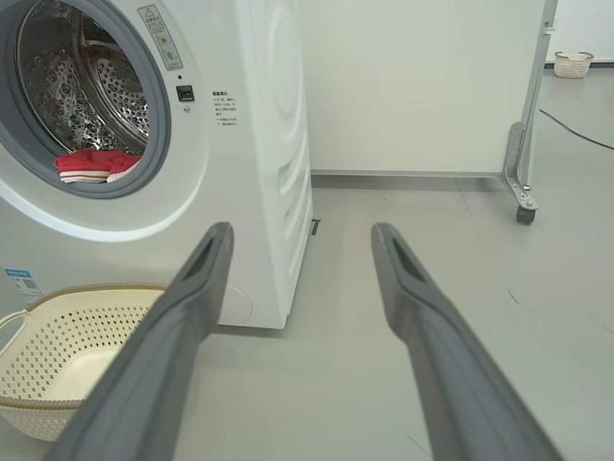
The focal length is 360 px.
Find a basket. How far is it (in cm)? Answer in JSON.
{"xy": [571, 61], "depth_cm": 234.0}
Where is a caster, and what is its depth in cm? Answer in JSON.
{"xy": [523, 214], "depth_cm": 96.1}
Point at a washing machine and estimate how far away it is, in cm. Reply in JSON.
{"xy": [94, 45], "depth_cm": 75.9}
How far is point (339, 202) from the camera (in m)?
1.161
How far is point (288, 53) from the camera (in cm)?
66.6
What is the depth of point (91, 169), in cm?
60.0
